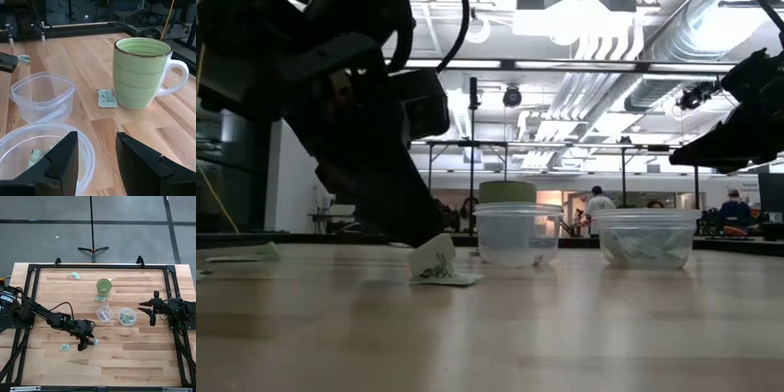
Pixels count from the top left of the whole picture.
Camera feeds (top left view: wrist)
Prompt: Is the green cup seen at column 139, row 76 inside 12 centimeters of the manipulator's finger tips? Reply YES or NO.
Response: NO

